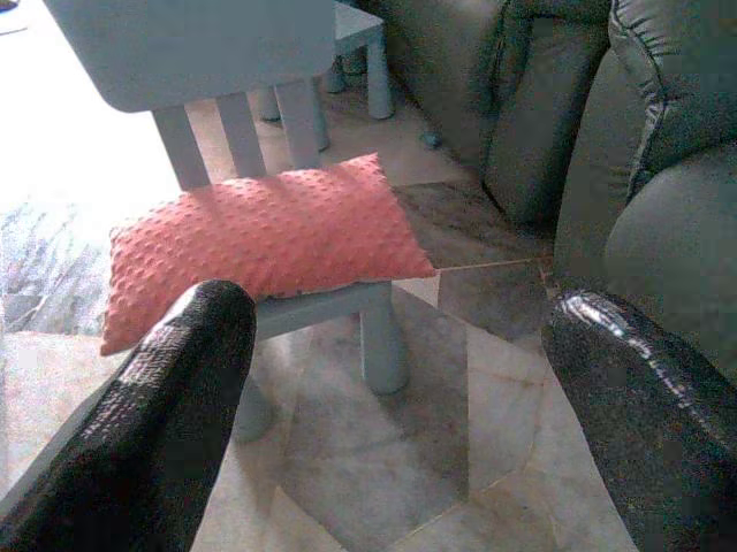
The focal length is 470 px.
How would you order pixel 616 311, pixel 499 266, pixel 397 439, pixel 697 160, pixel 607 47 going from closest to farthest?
pixel 616 311 → pixel 697 160 → pixel 607 47 → pixel 397 439 → pixel 499 266

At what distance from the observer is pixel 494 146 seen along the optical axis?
1046mm

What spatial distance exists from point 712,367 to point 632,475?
0.065 feet

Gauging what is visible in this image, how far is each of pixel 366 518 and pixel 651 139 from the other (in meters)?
0.68

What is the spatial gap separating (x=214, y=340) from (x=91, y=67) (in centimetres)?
69.4

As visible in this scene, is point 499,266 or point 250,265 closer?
point 250,265

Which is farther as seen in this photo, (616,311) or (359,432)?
(359,432)

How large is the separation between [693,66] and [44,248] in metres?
1.37

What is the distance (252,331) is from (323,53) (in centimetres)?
69.5

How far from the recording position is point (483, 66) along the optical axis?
92.1 cm

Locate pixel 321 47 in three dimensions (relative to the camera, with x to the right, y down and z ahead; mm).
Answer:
(-76, -336, 696)

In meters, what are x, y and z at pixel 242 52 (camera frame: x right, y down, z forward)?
(-0.185, -0.314, 0.662)

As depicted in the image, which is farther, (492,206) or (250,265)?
(492,206)

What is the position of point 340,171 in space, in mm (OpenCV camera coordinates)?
(-49, -152, 706)

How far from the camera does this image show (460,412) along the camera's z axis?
0.85m

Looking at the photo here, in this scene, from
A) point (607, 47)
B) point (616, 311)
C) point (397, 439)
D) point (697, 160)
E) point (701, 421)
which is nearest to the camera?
point (701, 421)

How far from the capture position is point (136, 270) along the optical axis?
23.64 inches

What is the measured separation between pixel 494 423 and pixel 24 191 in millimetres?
1418

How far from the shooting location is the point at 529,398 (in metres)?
0.86

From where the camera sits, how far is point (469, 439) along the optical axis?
81.5 cm

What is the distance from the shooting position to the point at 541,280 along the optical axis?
1.03m

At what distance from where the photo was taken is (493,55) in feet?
2.94

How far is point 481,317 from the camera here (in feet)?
3.18
